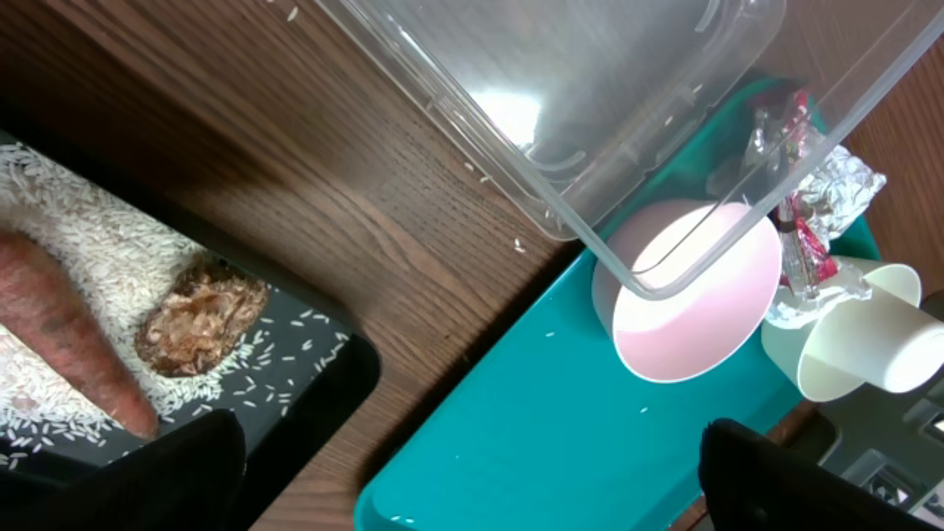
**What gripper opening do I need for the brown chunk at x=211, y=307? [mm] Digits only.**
38

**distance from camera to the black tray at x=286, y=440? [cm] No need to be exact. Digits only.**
27

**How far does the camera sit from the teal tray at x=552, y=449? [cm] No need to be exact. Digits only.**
37

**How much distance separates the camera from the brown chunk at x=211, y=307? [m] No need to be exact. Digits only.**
0.22

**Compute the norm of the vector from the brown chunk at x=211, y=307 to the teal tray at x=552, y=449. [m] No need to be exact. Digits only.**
0.27

